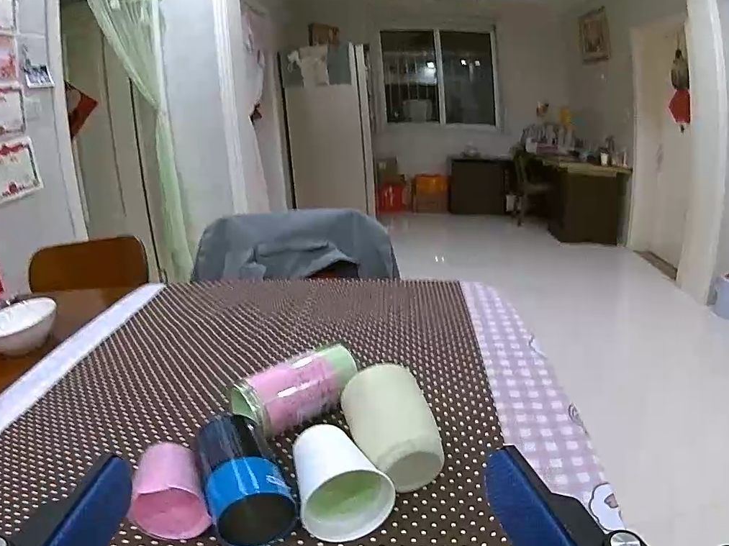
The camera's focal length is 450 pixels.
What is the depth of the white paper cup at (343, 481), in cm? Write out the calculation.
Physical size ≈ 6.8 cm
Edge pixels: (299, 487), (388, 476)
Size in pixels = √((388 − 299)² + (487 − 476)²) = 90 px
Depth = focal length × physical size ÷ size in pixels = 450 × 6.8 ÷ 90 = 34.0 cm
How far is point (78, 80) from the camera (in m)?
2.005
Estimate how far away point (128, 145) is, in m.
2.247
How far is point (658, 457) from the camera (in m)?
1.184
